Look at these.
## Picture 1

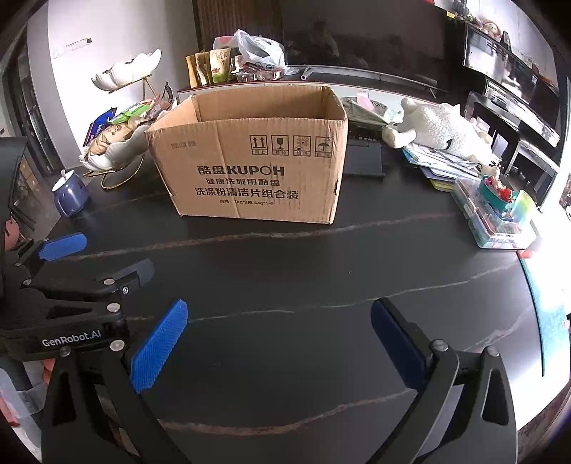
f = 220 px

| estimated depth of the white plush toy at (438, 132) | 33.9 cm |
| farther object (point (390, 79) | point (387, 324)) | point (390, 79) |
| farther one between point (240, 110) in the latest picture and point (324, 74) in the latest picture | point (324, 74) in the latest picture |
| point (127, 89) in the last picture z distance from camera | 165.7 cm |
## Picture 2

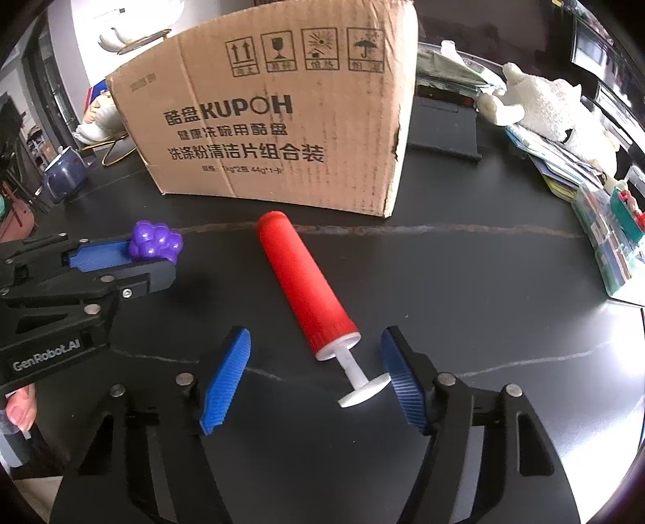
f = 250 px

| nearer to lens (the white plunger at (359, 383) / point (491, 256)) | the white plunger at (359, 383) |
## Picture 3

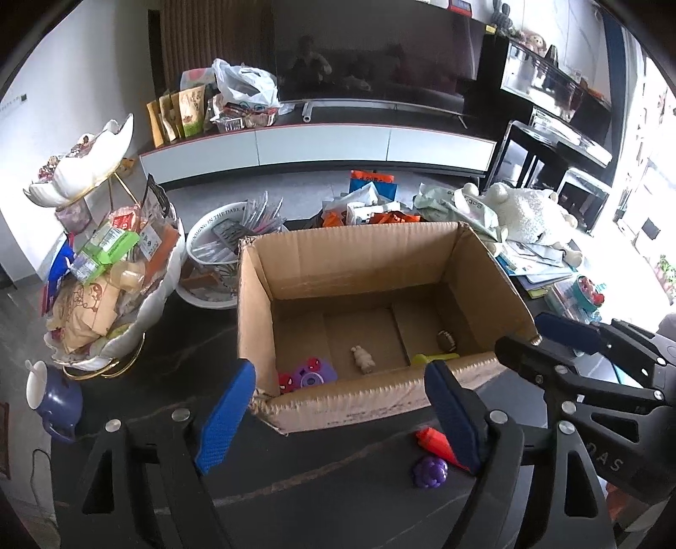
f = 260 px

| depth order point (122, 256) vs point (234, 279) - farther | point (234, 279) |
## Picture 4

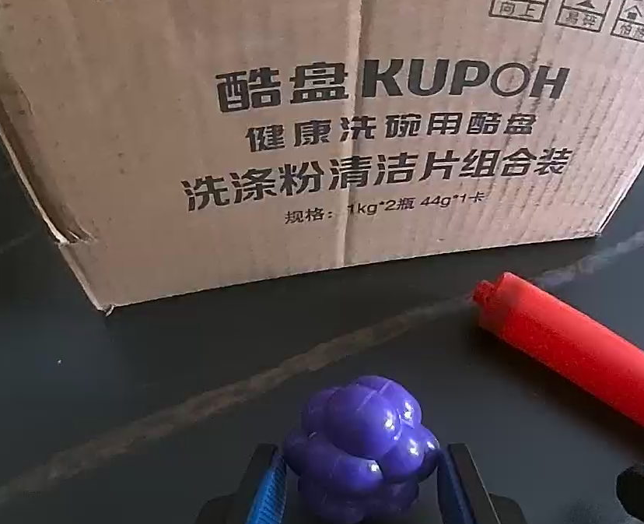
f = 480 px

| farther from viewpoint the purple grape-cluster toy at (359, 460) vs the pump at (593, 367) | the pump |
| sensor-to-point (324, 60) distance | 11.8 cm |
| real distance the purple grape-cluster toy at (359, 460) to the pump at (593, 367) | 9.8 cm |
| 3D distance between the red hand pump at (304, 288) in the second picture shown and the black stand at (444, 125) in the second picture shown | 24.9 cm |
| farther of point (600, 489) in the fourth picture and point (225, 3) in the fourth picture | point (600, 489) in the fourth picture |
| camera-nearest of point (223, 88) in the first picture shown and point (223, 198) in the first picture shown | point (223, 198) in the first picture shown |
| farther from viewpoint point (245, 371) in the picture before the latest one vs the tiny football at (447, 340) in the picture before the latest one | the tiny football at (447, 340) in the picture before the latest one |
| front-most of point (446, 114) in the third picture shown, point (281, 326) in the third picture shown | point (281, 326) in the third picture shown |
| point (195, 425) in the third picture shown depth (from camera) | 6.6 cm |
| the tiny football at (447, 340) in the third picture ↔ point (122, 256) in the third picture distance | 41.5 cm |
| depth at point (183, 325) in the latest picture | 18.1 cm |
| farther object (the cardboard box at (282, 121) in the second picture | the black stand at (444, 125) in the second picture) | the black stand |
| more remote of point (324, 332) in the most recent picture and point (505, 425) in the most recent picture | point (324, 332) in the most recent picture |
